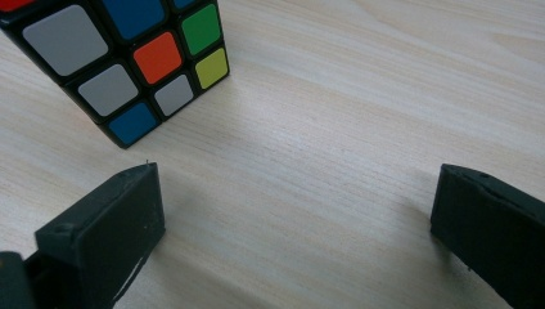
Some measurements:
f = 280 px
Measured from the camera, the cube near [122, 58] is 8 cm away.
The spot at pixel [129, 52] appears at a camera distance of 8 cm.
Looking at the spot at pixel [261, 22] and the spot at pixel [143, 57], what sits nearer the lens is the spot at pixel [143, 57].
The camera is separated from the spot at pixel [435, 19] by 14 cm.
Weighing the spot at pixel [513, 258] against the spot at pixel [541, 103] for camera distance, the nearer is the spot at pixel [513, 258].
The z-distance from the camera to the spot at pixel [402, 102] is 12 cm.
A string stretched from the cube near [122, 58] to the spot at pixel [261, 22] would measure 8 cm.
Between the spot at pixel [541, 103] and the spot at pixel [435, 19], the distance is 6 cm.
